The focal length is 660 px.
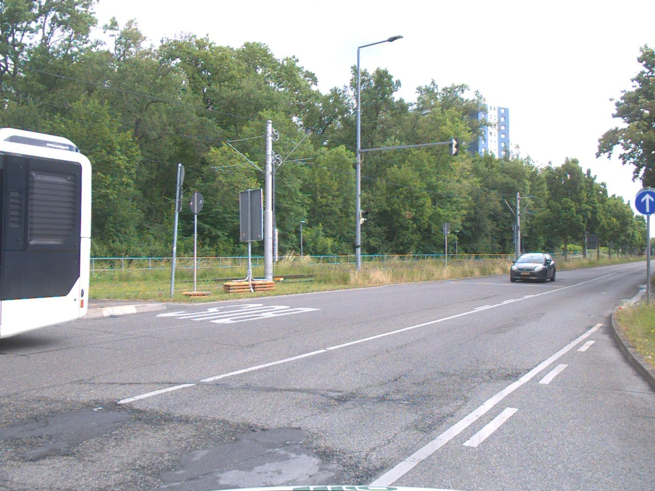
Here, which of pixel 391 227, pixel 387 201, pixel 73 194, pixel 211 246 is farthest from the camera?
pixel 391 227

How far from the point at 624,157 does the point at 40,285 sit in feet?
115

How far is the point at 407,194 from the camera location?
70.3 m

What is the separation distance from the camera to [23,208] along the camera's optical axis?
9256 millimetres

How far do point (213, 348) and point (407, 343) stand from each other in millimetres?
3224

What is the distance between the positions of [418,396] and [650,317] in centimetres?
854

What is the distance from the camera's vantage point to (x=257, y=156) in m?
54.2

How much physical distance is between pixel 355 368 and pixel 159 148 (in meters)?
53.6

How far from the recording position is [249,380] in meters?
7.89

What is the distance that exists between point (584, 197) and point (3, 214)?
66854 mm

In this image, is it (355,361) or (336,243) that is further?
(336,243)

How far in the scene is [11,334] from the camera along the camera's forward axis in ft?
30.1

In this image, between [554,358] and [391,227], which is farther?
[391,227]

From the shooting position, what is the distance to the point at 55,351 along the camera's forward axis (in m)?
9.67

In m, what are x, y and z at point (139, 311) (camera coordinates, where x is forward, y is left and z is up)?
(15.01, 4.28, -1.43)

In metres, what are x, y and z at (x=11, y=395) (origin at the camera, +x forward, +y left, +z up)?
(6.98, 3.38, -1.52)

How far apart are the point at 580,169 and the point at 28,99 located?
55.9m

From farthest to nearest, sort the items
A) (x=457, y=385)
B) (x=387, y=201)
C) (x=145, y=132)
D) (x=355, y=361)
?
(x=387, y=201) > (x=145, y=132) > (x=355, y=361) > (x=457, y=385)

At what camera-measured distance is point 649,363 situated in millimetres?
8713

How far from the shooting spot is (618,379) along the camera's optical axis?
817 centimetres

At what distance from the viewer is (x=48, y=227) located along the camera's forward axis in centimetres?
984

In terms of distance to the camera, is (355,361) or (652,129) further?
(652,129)

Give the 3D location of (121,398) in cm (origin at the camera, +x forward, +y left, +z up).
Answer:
(677, 212, -150)
